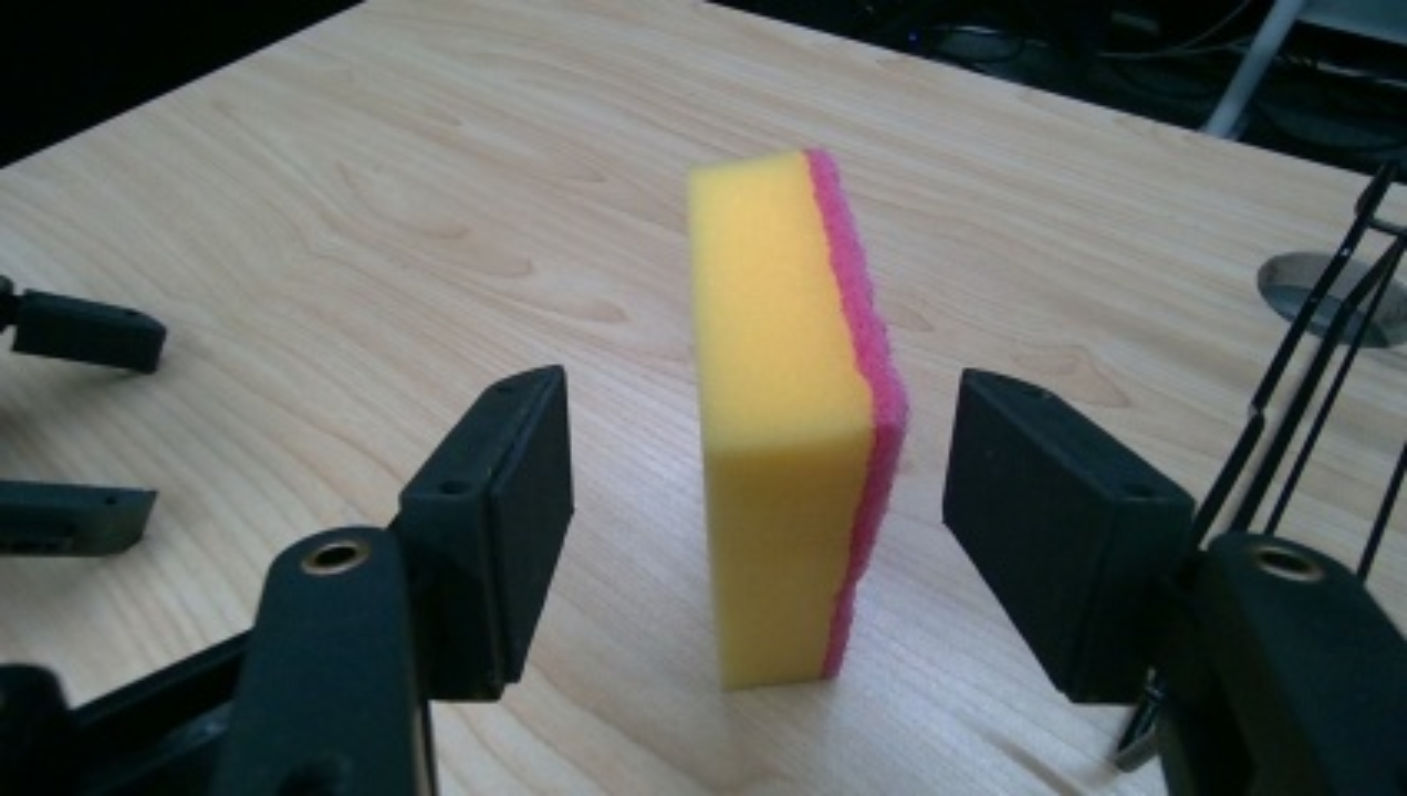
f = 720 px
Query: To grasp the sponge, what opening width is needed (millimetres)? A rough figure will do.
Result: about 29 mm
